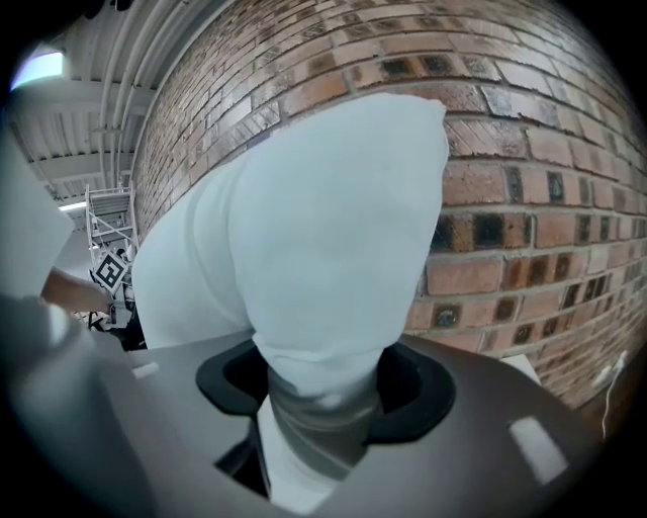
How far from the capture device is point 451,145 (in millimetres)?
129

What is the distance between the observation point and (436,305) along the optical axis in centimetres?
18.5

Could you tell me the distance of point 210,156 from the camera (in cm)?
28.8

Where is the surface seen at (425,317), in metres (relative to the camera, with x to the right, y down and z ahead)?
(0.149, 0.094, 0.195)

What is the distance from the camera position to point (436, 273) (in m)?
0.176

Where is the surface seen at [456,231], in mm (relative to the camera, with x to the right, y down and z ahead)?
(163, -29, 154)

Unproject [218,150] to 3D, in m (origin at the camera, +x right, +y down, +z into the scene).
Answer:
(-0.246, -0.242, 0.272)

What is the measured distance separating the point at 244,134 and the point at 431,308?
448 millimetres

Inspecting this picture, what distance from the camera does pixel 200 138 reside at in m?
0.293

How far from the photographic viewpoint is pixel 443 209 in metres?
0.155

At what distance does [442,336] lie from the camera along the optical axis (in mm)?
190

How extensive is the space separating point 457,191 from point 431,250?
8.0 cm

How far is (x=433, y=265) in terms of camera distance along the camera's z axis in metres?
0.176

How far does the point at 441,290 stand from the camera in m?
0.178
